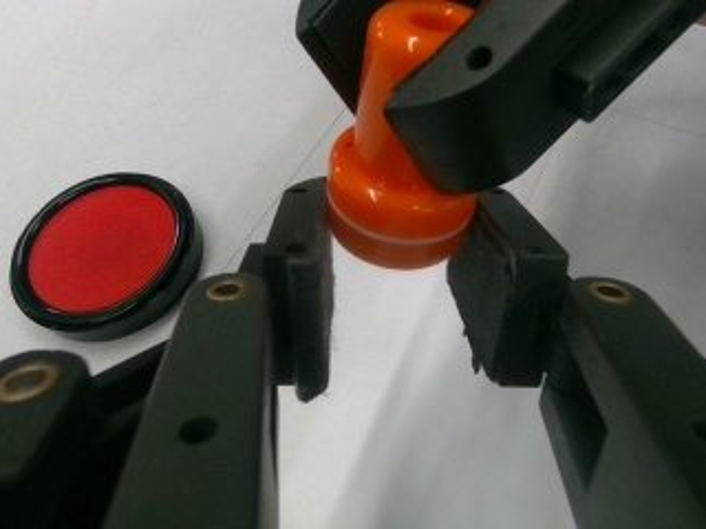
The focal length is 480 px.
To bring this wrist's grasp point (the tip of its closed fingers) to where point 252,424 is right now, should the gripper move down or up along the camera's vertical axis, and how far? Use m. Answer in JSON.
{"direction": "down", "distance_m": 0.022}

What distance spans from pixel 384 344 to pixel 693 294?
0.108 m

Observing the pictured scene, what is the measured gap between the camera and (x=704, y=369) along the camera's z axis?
60mm

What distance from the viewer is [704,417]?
0.053 m

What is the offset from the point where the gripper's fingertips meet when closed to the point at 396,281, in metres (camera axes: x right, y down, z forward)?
(0.009, 0.011, 0.067)

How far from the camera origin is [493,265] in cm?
8.6

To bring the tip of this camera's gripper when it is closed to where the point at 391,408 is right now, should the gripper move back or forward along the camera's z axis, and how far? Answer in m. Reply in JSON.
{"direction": "forward", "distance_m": 0.044}

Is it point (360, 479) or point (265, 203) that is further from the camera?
point (265, 203)

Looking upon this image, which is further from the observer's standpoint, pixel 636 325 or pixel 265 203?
pixel 265 203

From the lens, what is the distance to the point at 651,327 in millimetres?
68

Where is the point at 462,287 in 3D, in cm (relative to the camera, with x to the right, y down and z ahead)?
(2.4, 0.5, 10.3)

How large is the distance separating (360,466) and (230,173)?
13.1cm

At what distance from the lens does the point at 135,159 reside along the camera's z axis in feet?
0.709

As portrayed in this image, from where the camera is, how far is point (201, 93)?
23.5cm

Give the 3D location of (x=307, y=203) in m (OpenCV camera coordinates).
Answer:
(-0.009, -0.012, 0.096)

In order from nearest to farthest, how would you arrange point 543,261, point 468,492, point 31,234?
point 543,261 < point 468,492 < point 31,234

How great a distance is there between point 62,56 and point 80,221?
5.26 inches

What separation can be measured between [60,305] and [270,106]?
0.124m

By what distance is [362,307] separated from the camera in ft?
0.558

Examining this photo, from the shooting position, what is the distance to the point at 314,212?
0.303 feet

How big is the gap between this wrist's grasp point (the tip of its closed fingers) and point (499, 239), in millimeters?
30

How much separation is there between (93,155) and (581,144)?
8.51 inches

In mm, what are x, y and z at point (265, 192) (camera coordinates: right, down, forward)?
(-36, -30, 200)

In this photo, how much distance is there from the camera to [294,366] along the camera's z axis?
0.084 metres

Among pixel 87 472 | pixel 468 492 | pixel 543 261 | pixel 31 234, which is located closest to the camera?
pixel 87 472

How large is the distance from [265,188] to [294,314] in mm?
131
